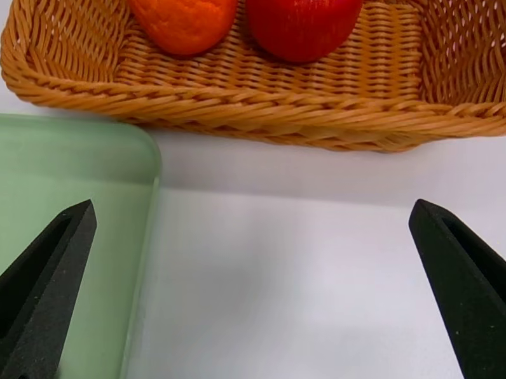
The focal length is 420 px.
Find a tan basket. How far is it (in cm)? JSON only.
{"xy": [442, 72], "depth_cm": 27.6}
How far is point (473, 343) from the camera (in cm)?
9.4
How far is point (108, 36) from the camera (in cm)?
30.2
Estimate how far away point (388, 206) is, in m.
0.289
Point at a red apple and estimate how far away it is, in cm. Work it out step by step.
Pixel: (301, 29)
Edge pixels: (251, 31), (351, 31)
Size in pixels = 351 - 251 = 100 px
Real size ≈ 6.5 cm
Distance from the camera = focal length × real size / size in pixels = 420 × 6.5 / 100 = 27.3 cm
